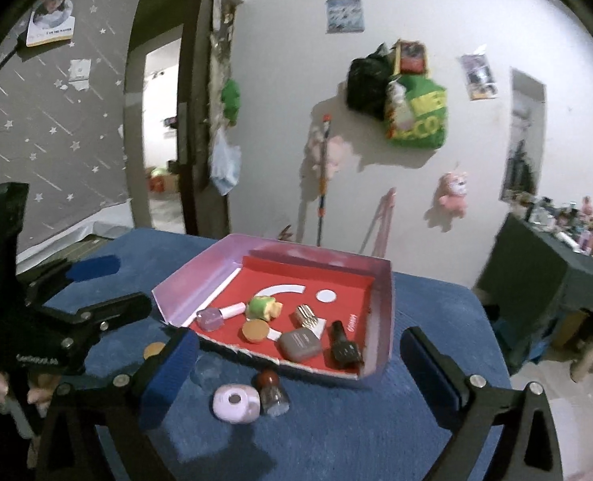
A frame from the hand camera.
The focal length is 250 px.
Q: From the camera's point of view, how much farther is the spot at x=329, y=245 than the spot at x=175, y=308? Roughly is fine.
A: 1221 mm
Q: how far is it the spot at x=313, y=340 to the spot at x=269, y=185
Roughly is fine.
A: 1344 mm
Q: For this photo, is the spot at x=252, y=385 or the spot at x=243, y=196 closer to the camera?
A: the spot at x=252, y=385
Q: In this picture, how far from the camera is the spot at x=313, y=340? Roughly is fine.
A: 301 mm
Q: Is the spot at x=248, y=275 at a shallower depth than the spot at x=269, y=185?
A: yes
